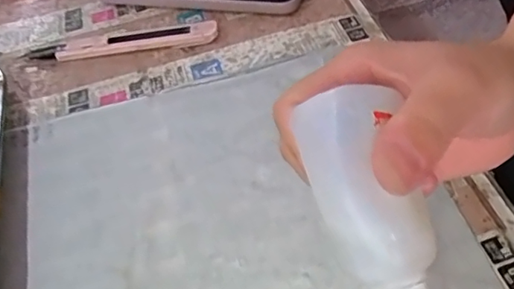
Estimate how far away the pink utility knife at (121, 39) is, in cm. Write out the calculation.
Edges: (25, 56), (218, 29)
True size across the line of sight ≈ 13.7 cm
Size in the image = √((218 - 25)² + (56 - 29)²) = 195 px
Focal length ≈ 550 px
Distance = focal length × true size / size in the image = 550 × 13.7 / 195 = 38.6 cm
